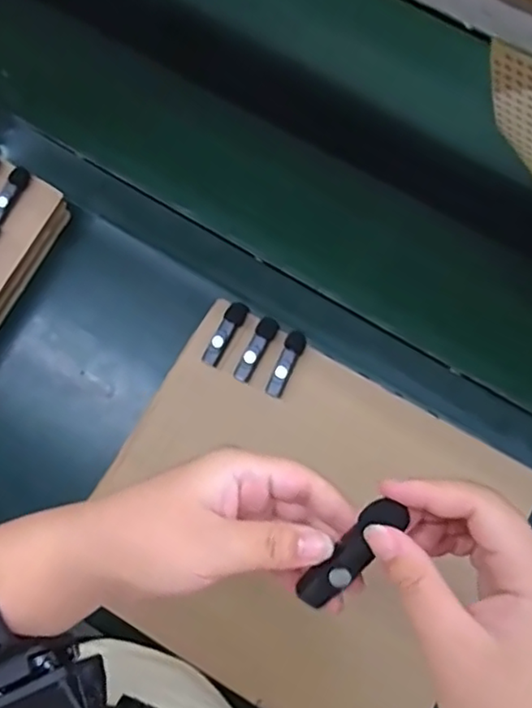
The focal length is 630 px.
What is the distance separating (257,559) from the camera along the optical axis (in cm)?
27.9

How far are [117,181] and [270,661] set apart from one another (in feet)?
1.75

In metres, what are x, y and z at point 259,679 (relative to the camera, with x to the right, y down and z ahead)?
(-0.006, 0.283, 0.548)

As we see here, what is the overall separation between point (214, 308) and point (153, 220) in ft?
0.58

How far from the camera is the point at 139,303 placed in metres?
0.70

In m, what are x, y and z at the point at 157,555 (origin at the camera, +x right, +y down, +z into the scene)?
(-0.048, 0.090, 0.280)

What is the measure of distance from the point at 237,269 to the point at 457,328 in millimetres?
293

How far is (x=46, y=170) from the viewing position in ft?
2.34

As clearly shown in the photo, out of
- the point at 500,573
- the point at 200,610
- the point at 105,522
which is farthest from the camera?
the point at 200,610

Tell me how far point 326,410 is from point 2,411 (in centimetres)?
34.4

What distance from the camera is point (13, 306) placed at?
69.2 cm

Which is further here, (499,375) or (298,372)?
(499,375)

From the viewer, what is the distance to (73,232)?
710 mm

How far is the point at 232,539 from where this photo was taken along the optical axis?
28.2cm

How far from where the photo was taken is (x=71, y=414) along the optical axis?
662 millimetres

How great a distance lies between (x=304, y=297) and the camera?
702 mm

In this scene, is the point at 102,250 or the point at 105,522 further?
the point at 102,250

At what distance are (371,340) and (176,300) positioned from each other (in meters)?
0.22

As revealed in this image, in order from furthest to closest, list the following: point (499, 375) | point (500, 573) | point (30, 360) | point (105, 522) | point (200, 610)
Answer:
point (499, 375), point (30, 360), point (200, 610), point (105, 522), point (500, 573)

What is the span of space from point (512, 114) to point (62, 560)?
33.1cm

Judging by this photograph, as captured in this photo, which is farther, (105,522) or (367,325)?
(367,325)

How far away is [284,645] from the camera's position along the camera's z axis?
0.56 m

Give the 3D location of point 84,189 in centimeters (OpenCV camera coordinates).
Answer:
(-20.9, -19.0, 71.9)
